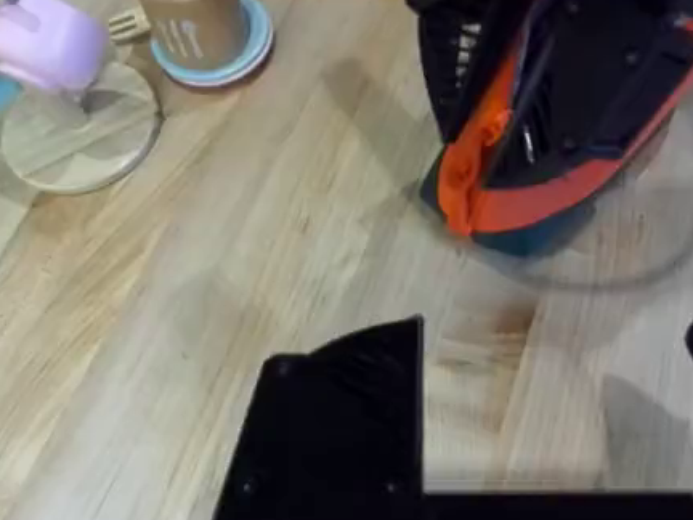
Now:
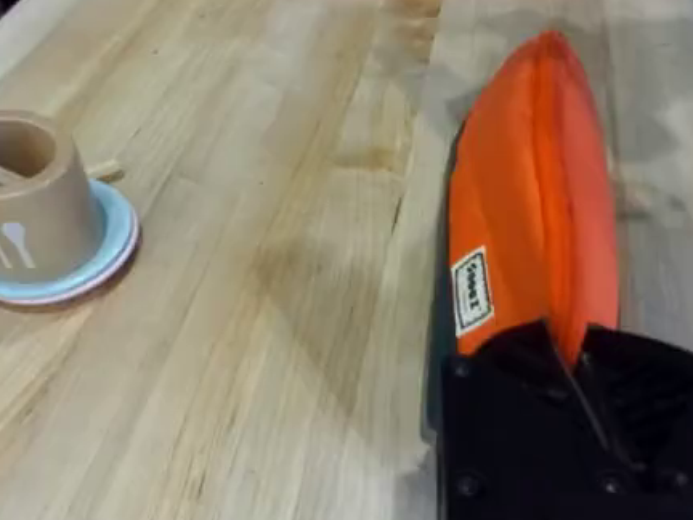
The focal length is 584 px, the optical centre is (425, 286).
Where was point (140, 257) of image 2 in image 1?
[273, 58]
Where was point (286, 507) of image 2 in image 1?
[360, 246]
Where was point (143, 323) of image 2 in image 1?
[273, 109]
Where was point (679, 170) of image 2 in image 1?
out of view
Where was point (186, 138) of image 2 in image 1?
out of view
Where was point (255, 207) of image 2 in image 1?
[362, 24]
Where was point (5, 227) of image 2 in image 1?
[184, 23]
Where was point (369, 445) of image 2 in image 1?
[423, 215]
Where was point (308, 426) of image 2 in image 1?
[382, 196]
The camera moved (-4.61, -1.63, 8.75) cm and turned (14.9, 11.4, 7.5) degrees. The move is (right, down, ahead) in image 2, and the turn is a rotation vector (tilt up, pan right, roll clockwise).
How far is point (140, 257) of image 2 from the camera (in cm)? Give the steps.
Match in image 1: (273, 58)
Lens distortion: small
Without the rotation = (273, 58) rotated by (-14.9, -11.4, -7.5) degrees = (134, 239)
Parallax in y = 239 - 257 = -18 px
Pixels from centre = 239 - 286 = -47 px
Depth = (focal length · move down - pixels from centre · move ahead) / parallax = (584 · (-1.63) - (-47) · 8.75) / (-18) = (-951.92 - (-411.25)) / (-18) = -540.67 / (-18) = 30.0 cm
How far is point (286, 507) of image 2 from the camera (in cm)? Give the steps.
Match in image 1: (360, 246)
Lens distortion: small
Without the rotation = (360, 246) rotated by (-14.9, -11.4, -7.5) degrees = (241, 419)
Parallax in y = 419 - 507 = -88 px
Pixels from centre = 419 - 286 = 133 px
Depth = (focal length · move down - pixels from centre · move ahead) / parallax = (584 · (-1.63) - 133 · 8.75) / (-88) = (-951.92 - 1163.75) / (-88) = -2115.67 / (-88) = 24.0 cm
